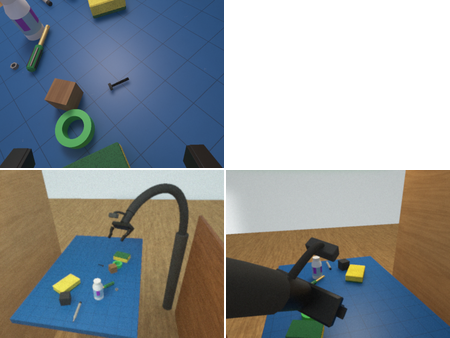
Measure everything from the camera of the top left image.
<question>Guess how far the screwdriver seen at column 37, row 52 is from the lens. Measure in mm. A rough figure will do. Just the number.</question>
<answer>320</answer>
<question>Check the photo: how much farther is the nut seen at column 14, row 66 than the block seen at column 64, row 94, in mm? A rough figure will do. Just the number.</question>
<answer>92</answer>
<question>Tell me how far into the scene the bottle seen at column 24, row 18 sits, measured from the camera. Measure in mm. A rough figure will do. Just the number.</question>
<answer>311</answer>
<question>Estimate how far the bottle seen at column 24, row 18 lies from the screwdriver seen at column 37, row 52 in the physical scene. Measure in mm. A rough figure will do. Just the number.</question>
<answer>65</answer>
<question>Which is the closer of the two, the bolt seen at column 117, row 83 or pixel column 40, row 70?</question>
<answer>bolt seen at column 117, row 83</answer>
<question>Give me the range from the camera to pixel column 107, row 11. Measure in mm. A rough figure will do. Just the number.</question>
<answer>347</answer>
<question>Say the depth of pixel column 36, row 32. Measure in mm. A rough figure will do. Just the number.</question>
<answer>345</answer>
